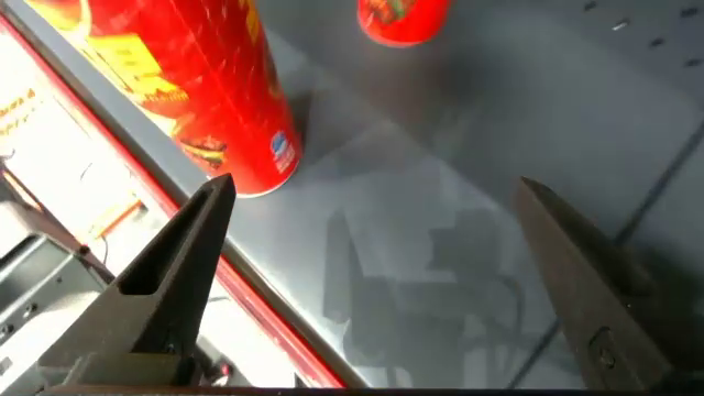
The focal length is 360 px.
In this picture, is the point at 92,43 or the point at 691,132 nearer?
the point at 92,43

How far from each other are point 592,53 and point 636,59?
3.1cm

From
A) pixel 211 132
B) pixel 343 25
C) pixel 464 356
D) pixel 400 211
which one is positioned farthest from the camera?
pixel 343 25

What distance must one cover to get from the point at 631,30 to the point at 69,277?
55.7 centimetres

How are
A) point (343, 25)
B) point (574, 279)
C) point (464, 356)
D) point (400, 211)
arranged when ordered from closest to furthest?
point (574, 279)
point (464, 356)
point (400, 211)
point (343, 25)

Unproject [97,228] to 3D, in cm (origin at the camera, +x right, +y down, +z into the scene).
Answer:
(-84.5, 10.1, 119.9)

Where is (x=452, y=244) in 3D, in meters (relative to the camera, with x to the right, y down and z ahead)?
(0.066, 0.030, 0.230)

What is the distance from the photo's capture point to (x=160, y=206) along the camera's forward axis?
251 mm

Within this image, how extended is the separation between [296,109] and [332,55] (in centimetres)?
5.7

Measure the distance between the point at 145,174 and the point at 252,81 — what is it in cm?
14.4

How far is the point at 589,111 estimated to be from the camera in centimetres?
26.3

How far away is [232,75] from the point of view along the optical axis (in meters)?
0.141

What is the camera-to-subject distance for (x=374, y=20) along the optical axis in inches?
10.44

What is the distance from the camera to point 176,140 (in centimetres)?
17.1

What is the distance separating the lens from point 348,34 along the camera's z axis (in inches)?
11.42

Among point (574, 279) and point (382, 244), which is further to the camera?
point (382, 244)

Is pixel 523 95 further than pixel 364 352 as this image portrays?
Yes

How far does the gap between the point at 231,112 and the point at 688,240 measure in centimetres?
28.9

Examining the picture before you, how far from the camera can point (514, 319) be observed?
0.702 feet

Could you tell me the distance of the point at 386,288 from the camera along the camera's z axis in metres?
0.220

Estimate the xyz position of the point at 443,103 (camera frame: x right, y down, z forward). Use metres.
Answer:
(0.070, -0.070, 0.265)

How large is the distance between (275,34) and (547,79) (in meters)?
0.218

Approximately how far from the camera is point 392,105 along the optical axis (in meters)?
0.266
